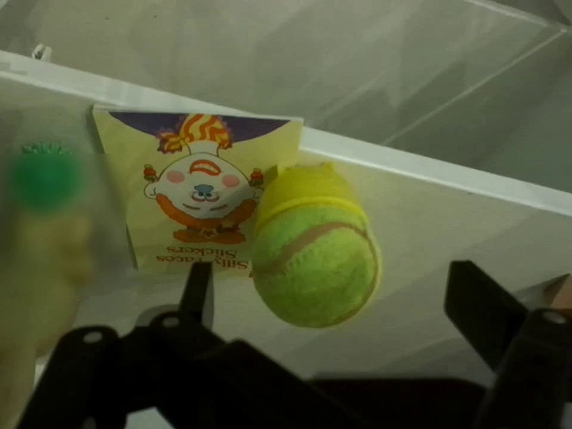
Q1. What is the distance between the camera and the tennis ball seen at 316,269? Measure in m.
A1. Somewhere near 0.190 m.

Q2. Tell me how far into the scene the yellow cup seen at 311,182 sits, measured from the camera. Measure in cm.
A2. Approximately 21.8 cm.

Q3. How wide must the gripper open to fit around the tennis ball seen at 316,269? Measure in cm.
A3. Close to 5.9 cm.

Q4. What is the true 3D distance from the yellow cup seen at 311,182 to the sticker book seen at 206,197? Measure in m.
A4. Estimated: 0.070 m.

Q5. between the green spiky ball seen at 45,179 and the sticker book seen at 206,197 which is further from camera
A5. The sticker book is the more distant one.

